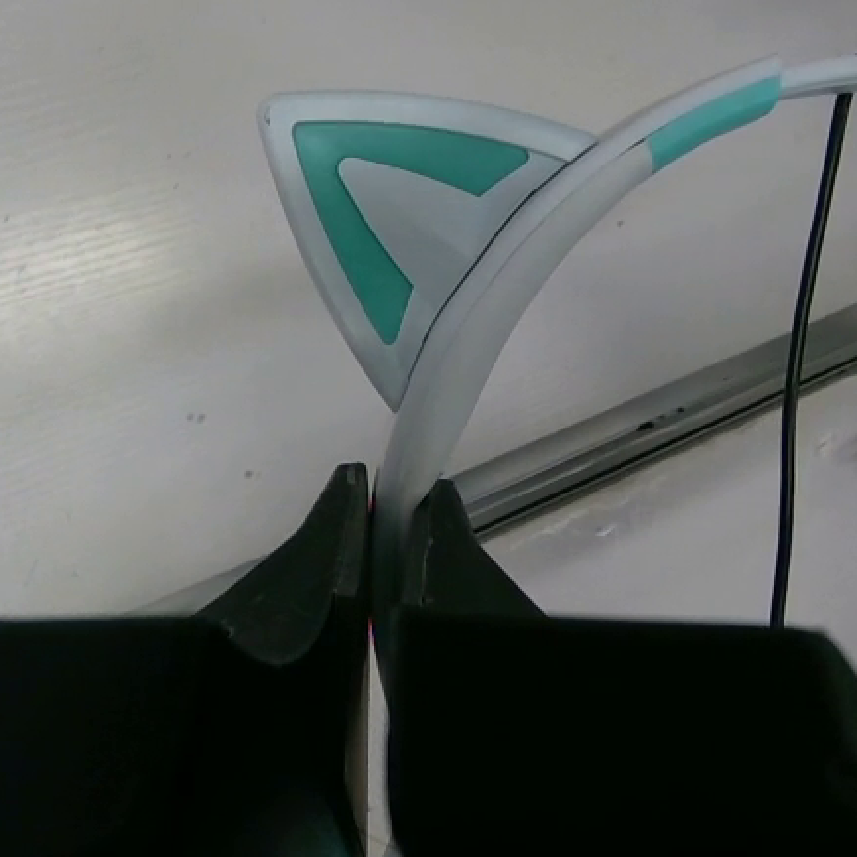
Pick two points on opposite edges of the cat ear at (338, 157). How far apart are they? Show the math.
Physical span: about 4.0 cm
Edges: (264, 103), (474, 259)
Span in pixels = sqrt((474 - 264)^2 + (259 - 103)^2) = 262 px
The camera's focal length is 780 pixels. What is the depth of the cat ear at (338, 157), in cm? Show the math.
Depth = focal length * physical span / span in pixels = 780 * 4.0 / 262 = 11.9 cm
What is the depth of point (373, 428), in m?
0.426
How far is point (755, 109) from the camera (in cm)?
11.9
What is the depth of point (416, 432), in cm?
12.3
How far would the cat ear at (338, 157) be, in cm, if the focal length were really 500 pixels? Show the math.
Depth = focal length * physical span / span in pixels = 500 * 4.0 / 262 = 7.6 cm
